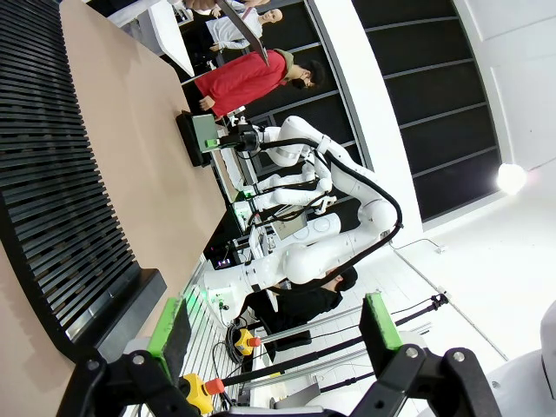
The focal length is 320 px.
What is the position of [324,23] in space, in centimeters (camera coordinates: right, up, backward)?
(72.0, 292.4, -420.4)

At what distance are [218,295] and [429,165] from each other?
198.68 inches

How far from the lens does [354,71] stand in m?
4.432

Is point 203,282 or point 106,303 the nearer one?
point 106,303

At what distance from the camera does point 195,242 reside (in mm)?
707

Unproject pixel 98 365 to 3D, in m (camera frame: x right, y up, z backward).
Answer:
(-0.065, -0.056, -0.093)

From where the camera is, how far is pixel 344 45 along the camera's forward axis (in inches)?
169.89

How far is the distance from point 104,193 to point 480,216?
5889 millimetres

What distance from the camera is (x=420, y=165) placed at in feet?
16.511

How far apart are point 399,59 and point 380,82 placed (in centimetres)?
61.9

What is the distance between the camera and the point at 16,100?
0.211 meters

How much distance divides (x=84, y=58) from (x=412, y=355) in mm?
570

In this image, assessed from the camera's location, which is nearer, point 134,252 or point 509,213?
point 134,252

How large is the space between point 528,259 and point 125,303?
15.047 ft

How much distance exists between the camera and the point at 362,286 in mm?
4580

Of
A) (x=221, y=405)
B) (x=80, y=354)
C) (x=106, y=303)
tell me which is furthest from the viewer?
(x=221, y=405)

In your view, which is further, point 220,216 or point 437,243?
point 437,243

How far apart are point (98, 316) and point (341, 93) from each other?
501.2 cm

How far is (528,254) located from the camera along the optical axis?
328.2cm

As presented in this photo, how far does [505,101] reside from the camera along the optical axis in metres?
4.301

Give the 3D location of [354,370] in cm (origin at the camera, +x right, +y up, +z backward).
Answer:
(78.7, -162.0, -290.7)

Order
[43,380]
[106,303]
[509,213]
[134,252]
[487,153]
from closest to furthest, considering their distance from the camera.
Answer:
[43,380], [106,303], [134,252], [509,213], [487,153]

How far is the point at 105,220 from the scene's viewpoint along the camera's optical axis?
13.03 inches
